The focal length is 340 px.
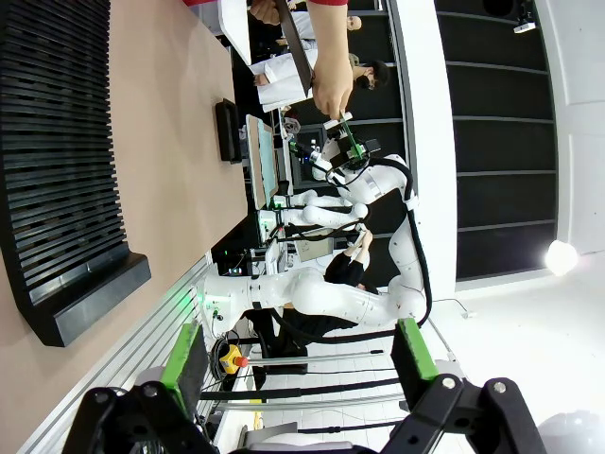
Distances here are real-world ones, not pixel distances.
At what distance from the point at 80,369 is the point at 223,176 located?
0.715 m

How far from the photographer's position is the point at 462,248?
5.223m

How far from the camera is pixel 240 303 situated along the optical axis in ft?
3.505

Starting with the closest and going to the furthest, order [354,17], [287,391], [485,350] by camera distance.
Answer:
[287,391], [354,17], [485,350]

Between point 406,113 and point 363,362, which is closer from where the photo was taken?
point 363,362

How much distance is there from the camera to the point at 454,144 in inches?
182.28

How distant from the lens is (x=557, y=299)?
14.147ft

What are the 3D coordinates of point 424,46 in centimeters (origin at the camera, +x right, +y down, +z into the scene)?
(177.6, -267.9, 423.6)

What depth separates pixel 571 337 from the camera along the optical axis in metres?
3.362

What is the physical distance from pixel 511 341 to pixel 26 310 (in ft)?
15.485

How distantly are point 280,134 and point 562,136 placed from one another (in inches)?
185.48

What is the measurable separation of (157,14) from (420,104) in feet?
15.309

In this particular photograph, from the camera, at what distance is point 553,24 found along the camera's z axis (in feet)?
12.410

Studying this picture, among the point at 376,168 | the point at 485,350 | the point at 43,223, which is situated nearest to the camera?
the point at 43,223

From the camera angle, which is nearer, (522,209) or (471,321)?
(471,321)

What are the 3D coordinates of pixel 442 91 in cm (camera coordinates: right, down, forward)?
(204.7, -204.8, 440.9)

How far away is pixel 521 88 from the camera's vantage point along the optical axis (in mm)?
4457

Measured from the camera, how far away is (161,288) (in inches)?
19.63

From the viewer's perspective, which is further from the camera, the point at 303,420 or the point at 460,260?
the point at 460,260

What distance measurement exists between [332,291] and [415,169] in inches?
166.86

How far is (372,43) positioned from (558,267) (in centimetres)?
391.5

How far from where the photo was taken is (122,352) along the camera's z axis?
575 mm

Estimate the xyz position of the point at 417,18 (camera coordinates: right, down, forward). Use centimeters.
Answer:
(167.6, -310.5, 411.0)
